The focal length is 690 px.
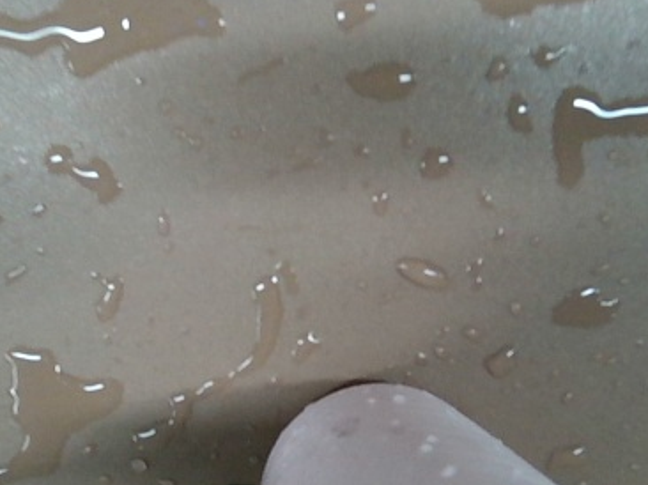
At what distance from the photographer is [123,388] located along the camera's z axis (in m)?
0.167

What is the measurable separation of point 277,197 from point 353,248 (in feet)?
0.072

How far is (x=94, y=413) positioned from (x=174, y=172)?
0.064 metres

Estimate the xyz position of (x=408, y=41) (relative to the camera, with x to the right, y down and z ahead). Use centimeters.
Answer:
(1.9, -4.5, 15.8)

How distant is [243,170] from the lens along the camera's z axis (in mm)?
160

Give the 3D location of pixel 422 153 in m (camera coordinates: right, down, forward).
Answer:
(0.023, -0.021, 0.164)

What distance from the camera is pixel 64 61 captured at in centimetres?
15.2

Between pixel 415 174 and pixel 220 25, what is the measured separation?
5.5 centimetres

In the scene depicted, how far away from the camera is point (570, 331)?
0.577 feet

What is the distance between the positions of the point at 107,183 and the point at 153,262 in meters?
0.021

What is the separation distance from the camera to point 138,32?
0.501 feet

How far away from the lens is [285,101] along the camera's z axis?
158 mm

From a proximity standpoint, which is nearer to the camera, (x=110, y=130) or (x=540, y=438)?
(x=110, y=130)

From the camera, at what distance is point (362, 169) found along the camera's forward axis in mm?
163

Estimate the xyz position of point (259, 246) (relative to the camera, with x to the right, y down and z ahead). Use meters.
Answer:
(-0.015, 0.001, 0.164)

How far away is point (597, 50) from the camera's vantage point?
163 millimetres

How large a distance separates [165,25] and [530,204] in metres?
0.094

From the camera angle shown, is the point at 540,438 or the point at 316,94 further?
the point at 540,438

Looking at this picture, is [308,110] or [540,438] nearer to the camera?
[308,110]

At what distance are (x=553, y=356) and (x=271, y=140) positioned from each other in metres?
0.090

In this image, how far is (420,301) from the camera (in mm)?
170
